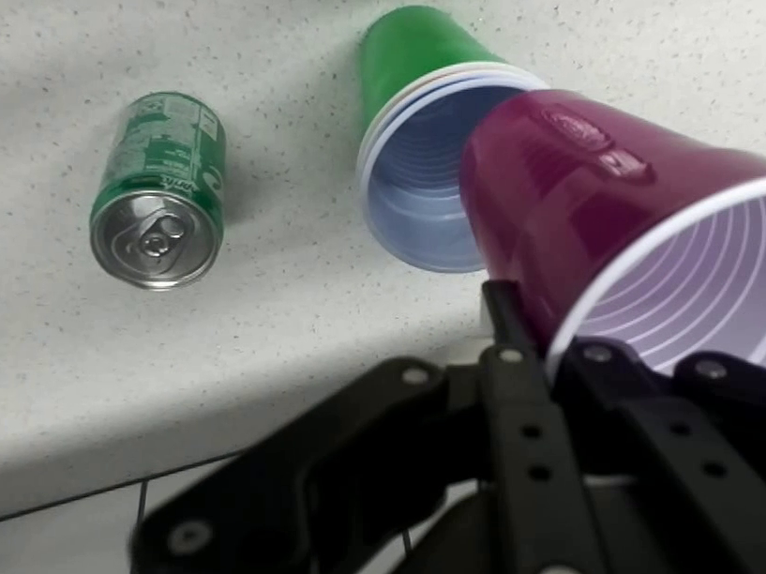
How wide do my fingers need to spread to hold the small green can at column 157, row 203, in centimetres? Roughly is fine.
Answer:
It measures about 5 centimetres.
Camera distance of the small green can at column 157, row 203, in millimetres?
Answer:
Its depth is about 295 millimetres.
